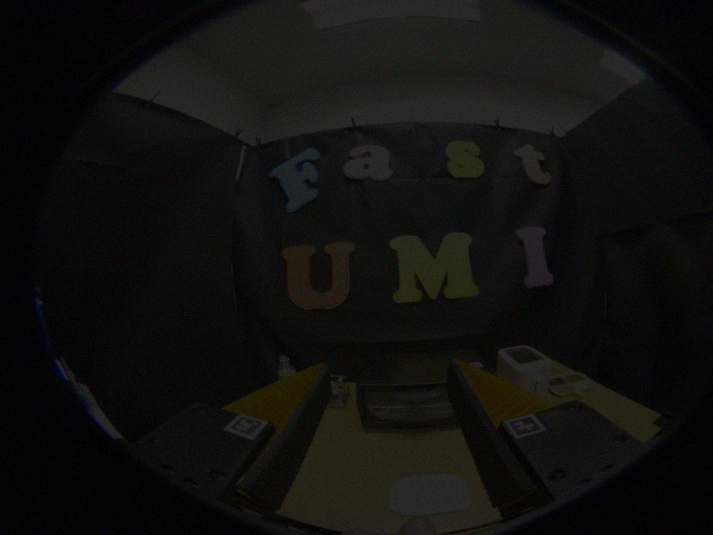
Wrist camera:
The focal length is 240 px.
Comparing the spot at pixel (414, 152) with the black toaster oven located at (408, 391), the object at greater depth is the spot at pixel (414, 152).
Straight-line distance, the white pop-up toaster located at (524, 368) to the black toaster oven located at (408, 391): 0.33 metres.
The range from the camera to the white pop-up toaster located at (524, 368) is 0.46 metres.
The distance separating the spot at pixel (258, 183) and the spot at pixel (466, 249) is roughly 1.03 metres.
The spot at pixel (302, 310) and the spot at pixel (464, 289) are 0.66 metres apart.
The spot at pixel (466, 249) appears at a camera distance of 0.91 metres.
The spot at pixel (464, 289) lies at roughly 0.87 metres from the camera.
